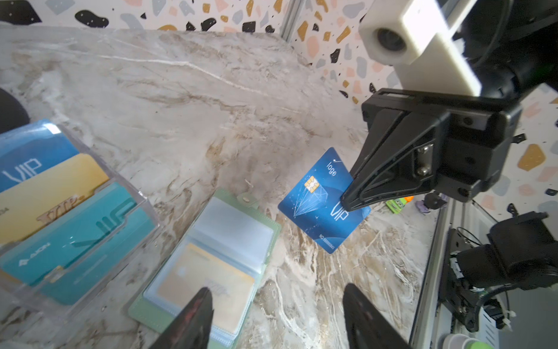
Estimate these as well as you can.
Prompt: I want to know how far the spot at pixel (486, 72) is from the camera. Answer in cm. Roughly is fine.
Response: Approximately 16 cm.

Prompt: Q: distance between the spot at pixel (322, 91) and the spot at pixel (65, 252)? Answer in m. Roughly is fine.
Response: Best guess: 0.61 m.

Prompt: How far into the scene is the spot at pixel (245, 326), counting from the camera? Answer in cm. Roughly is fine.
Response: I'd say 21 cm.

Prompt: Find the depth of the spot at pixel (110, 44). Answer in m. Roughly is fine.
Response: That's 0.37 m.

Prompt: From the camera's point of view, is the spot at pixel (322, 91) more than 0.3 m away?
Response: yep

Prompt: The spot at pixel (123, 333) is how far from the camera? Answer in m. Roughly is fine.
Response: Its depth is about 0.17 m.

